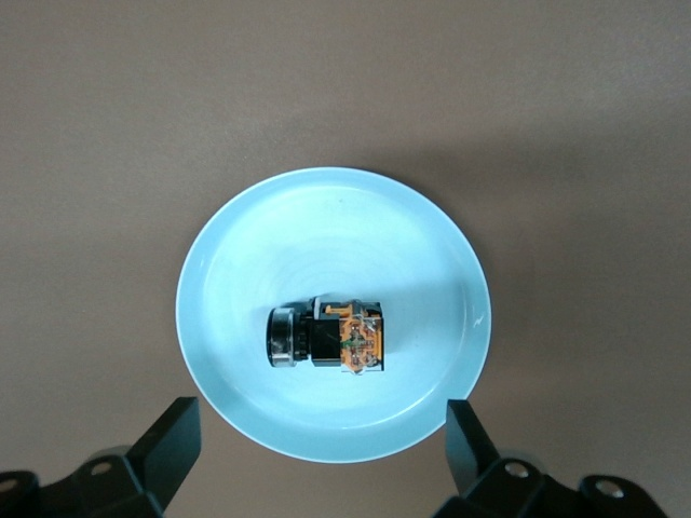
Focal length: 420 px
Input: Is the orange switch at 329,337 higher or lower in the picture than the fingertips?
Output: Higher.
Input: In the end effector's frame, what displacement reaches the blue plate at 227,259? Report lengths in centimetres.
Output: Left 6.4 cm / up 5.6 cm / forward 9.6 cm.
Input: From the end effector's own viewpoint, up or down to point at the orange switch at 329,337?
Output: Up.
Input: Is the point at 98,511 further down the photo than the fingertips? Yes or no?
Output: Yes.
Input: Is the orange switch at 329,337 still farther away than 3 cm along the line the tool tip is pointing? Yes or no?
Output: Yes.
